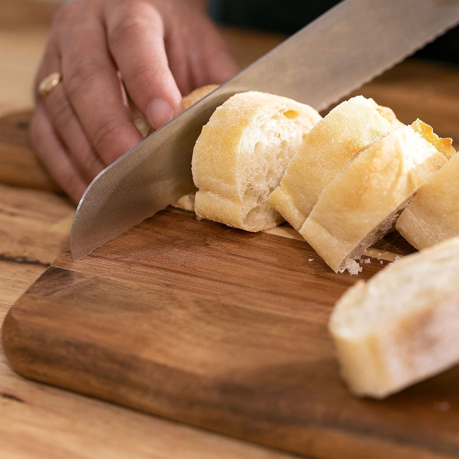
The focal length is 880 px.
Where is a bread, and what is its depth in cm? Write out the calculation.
Pixel: (372, 193)
Opposite edges: (317, 253), (432, 130)
Apparent span = √((432 − 317)² + (253 − 130)²) = 168 px
Real span ≈ 6.3 cm
Distance from the camera = focal length × real span / apparent span = 880 × 6.3 / 168 = 33.0 cm
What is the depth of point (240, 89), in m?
0.384
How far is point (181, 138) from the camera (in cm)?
37.3
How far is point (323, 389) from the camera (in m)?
0.292
